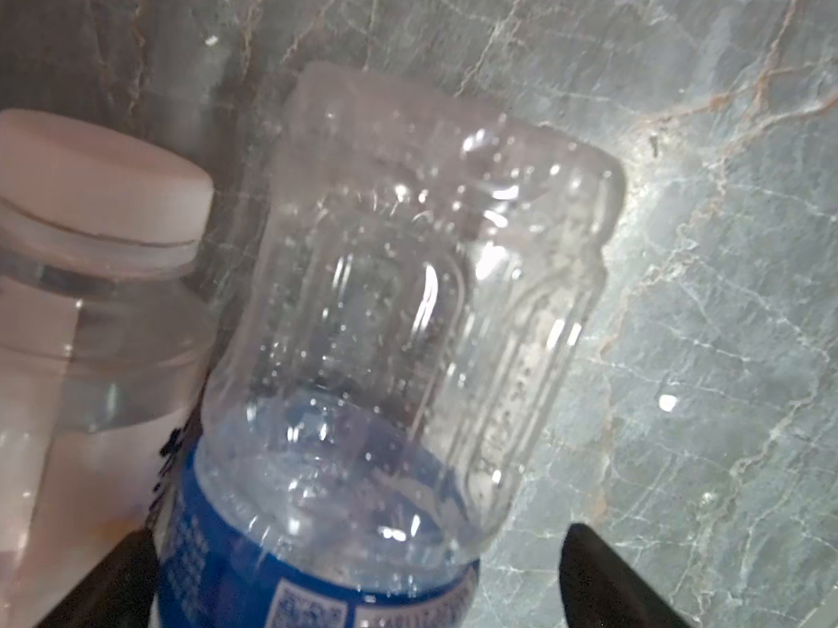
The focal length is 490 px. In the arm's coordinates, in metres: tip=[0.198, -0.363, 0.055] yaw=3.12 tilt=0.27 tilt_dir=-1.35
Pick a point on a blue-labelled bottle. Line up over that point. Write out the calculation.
Blue-labelled bottle: at (391, 333)
Spot straight below the gripper: (354, 559)
Offset right in the picture ≈ 0.006 m
Offset up in the picture ≈ 0.027 m
Picture right, in the arm's axes = (cos(yaw), sin(yaw)) = (cos(3.12), sin(3.12)) = (-1.000, 0.022)
Picture up, in the arm's axes = (-sin(yaw), cos(yaw)) = (-0.022, -1.000)
Move = offset right · picture right + offset up · picture up = 0.006 · (-1.000, 0.022) + 0.027 · (-0.022, -1.000) = (-0.007, -0.027) m
New position = tip + move = (0.198, -0.363) + (-0.007, -0.027) = (0.191, -0.390) m
Length of the move = √((-0.007)² + (-0.027)²) = 0.028 m
Lined up before moving (within 0.02 m)? 0.028 ≥ 0.02, so no
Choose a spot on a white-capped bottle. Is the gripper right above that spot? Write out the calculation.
White-capped bottle: at (44, 333)
Spot straight below the gripper: (354, 559)
Offset right in the picture ≈ -0.051 m
Offset up in the picture ≈ 0.044 m
Picture right, in the arm's axes = (cos(yaw), sin(yaw)) = (cos(3.12), sin(3.12)) = (-1.000, 0.022)
Picture up, in the arm's axes = (-sin(yaw), cos(yaw)) = (-0.022, -1.000)
Move = offset right · picture right + offset up · picture up = -0.051 · (-1.000, 0.022) + 0.044 · (-0.022, -1.000) = (0.050, -0.045) m
New position = tip + move = (0.198, -0.363) + (0.050, -0.045) = (0.248, -0.408) m
Length of the move = √(0.050² + (-0.045)²) = 0.067 m
Lined up (within 0.02 m)? 0.067 ≥ 0.02, so no
